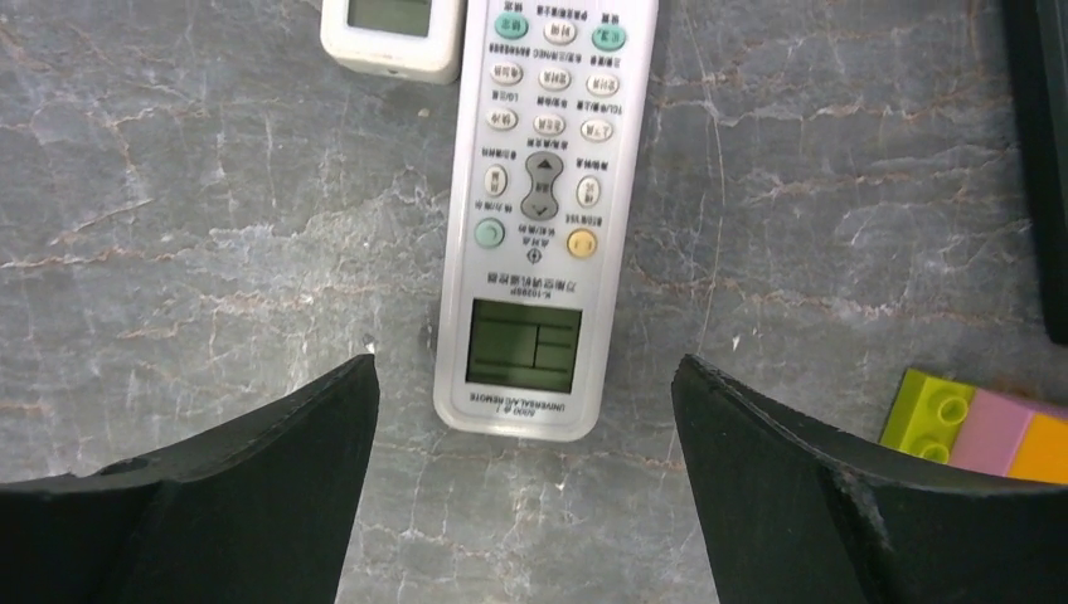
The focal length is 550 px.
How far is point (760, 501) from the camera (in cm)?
9.4
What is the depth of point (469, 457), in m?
0.184
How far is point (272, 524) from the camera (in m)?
0.088
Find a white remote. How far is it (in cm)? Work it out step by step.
Pixel: (558, 55)
Endpoints: (451, 205), (626, 222)
Apparent size = √((626 - 451)² + (222 - 205)²) = 176 px
True size ≈ 4.8 cm
Depth = focal length · true size / apparent size = 550 · 4.8 / 176 = 15.0 cm
